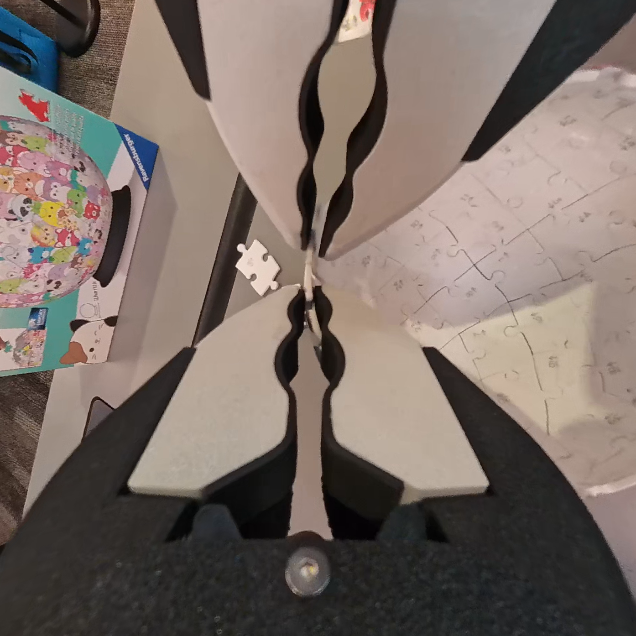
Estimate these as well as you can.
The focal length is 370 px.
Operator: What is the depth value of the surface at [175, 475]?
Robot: 6.5 cm
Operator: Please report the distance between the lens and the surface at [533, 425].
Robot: 14.7 cm
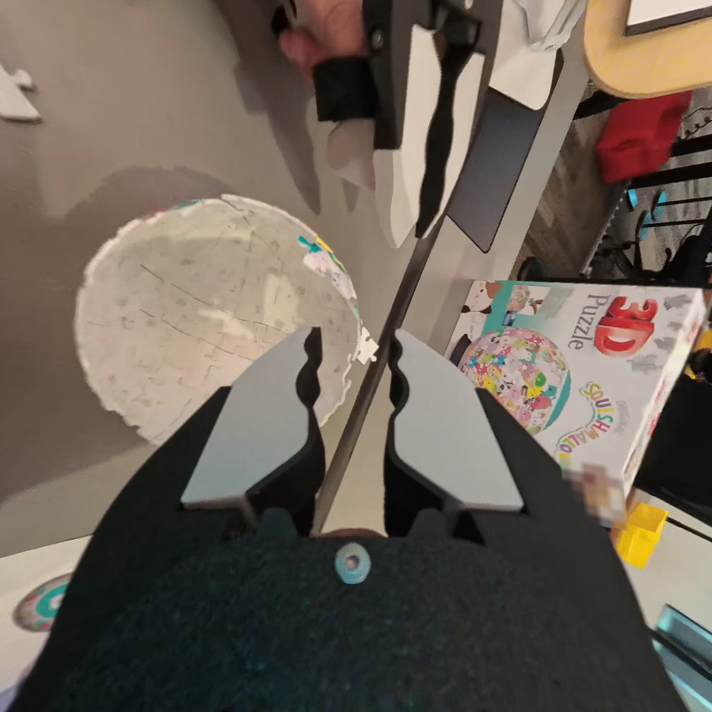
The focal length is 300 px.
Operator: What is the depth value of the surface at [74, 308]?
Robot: 17.1 cm
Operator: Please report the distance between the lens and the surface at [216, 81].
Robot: 18.3 cm
